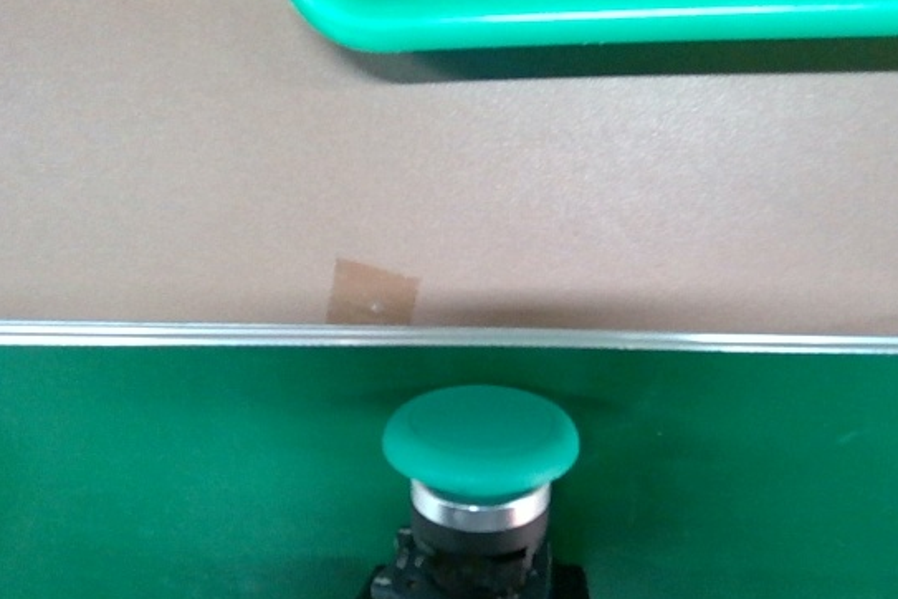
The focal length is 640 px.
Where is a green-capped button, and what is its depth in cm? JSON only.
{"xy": [483, 444], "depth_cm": 12.5}
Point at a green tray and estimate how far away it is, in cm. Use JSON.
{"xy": [377, 12], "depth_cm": 17.5}
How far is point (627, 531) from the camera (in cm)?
15.0
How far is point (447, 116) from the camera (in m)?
0.201
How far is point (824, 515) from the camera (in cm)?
14.4
